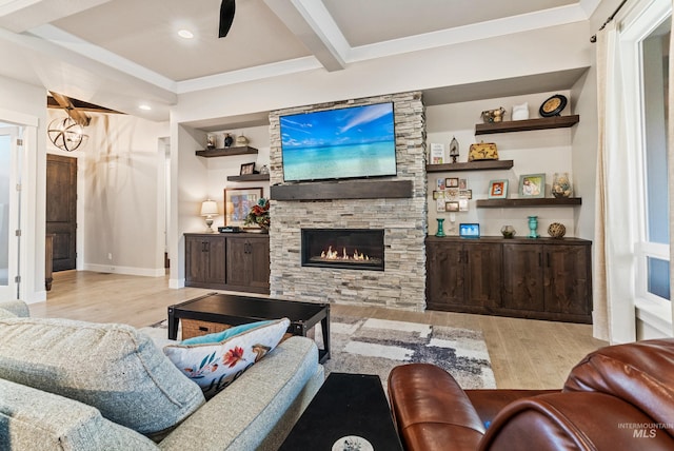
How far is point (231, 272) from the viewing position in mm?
4918

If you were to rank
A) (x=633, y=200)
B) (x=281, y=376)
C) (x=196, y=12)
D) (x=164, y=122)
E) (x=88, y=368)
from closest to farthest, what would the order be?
(x=88, y=368) → (x=281, y=376) → (x=633, y=200) → (x=196, y=12) → (x=164, y=122)

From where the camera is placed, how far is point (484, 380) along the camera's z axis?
7.07 ft

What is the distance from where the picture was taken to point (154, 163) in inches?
245

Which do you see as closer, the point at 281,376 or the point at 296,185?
the point at 281,376

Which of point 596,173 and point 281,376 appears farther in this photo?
point 596,173

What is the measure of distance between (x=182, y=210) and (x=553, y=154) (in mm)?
5263

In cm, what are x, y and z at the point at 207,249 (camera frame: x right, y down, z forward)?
(-201, 37, 506)

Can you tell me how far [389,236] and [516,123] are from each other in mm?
1935

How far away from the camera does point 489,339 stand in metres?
2.92

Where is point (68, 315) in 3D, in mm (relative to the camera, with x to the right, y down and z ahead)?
(-3021, 1015, 3656)

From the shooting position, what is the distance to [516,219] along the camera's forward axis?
13.1 feet

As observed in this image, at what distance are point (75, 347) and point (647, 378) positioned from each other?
1.04 metres

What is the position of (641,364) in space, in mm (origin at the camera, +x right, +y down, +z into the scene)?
(452, 206, 481)

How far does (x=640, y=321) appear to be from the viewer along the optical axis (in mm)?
2500

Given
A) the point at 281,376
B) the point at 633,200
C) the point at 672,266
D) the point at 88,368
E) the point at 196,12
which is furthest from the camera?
the point at 196,12

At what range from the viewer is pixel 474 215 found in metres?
4.14

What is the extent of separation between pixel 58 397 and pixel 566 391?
92 centimetres

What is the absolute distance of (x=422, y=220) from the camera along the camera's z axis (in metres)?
3.89

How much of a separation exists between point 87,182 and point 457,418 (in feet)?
27.5

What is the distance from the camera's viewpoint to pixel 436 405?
36.5 inches

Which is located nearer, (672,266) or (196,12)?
(672,266)

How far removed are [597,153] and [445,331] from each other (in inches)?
80.6
